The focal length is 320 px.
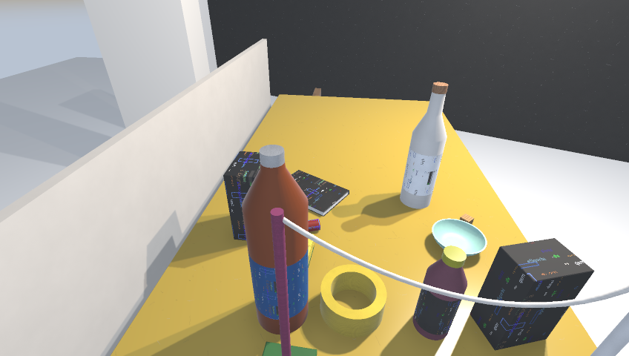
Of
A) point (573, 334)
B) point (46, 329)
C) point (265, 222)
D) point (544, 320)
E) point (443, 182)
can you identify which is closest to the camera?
point (265, 222)

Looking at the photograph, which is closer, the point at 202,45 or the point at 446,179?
the point at 446,179

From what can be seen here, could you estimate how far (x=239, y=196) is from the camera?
626 millimetres

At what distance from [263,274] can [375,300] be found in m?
0.194

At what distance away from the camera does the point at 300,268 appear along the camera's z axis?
45.0cm

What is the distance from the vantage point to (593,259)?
1520 millimetres

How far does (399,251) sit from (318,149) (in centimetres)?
49.3

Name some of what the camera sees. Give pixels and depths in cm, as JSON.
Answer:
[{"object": "bowl", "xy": [459, 236], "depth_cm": 70.4}, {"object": "box", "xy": [528, 283], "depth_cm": 41.5}, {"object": "bottle", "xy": [425, 153], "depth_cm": 71.2}, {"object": "book", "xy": [320, 192], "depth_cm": 82.5}]

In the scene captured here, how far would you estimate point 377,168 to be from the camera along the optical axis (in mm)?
958

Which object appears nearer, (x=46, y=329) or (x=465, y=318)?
(x=46, y=329)

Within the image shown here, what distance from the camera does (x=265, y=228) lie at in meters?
0.390

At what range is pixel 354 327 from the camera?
0.493 meters

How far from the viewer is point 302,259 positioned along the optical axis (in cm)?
44.4

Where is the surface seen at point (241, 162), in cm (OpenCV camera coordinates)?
(-14.9, -3.3, 64.6)

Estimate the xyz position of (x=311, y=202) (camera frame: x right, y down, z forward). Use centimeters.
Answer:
(-0.6, 6.2, 78.7)

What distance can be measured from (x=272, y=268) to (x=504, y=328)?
0.353 m

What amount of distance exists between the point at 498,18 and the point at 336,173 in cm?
218.7

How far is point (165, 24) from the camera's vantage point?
1496 mm
